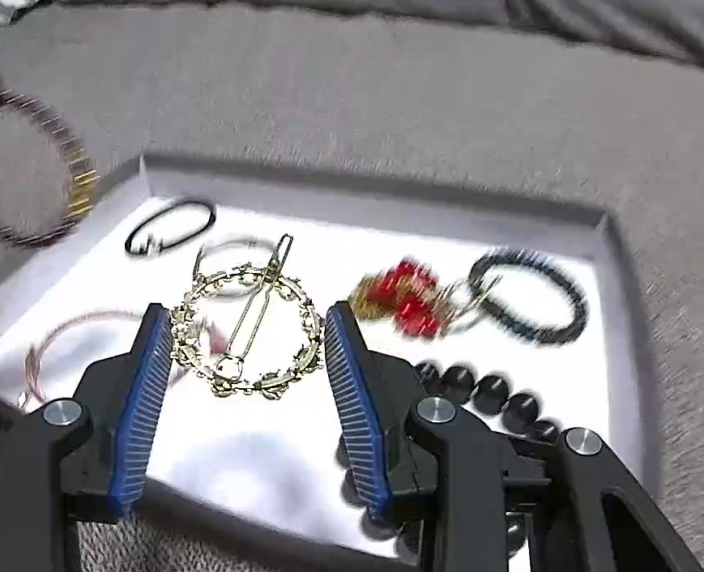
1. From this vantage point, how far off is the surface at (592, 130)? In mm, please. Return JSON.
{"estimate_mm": 385}
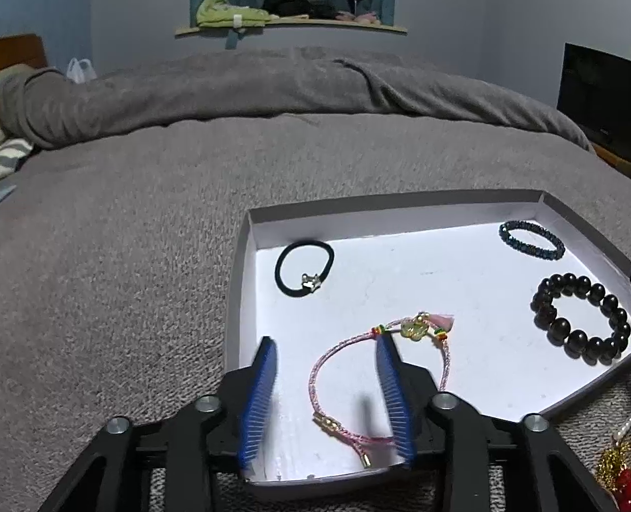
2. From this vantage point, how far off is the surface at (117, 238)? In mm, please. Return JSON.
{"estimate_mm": 257}
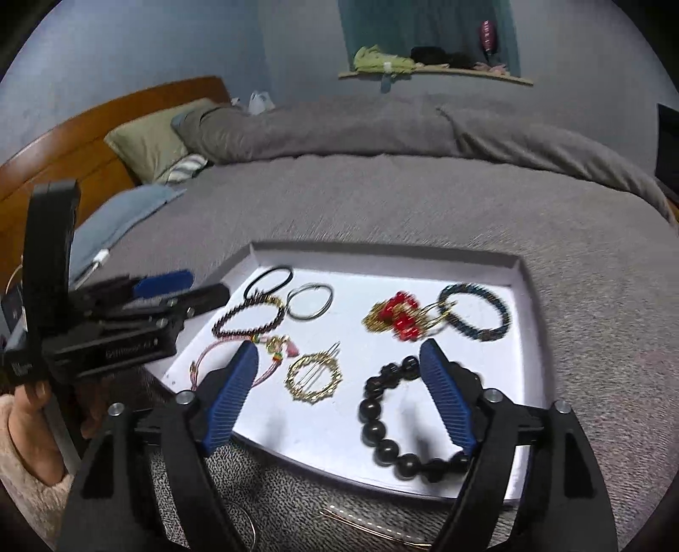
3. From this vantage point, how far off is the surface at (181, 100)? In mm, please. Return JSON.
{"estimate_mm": 1046}
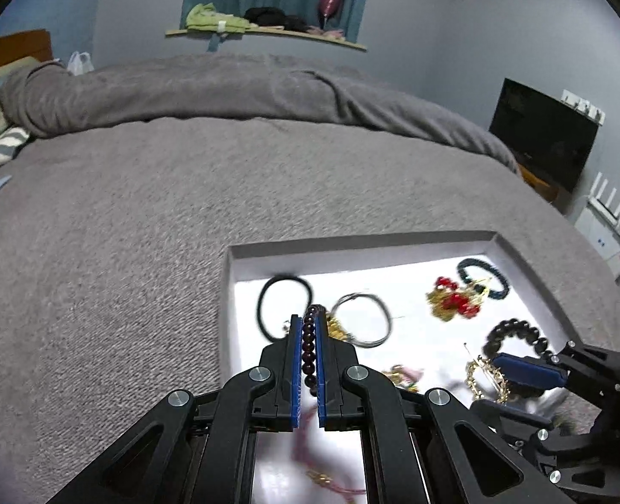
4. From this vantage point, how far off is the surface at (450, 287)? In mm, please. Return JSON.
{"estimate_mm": 217}
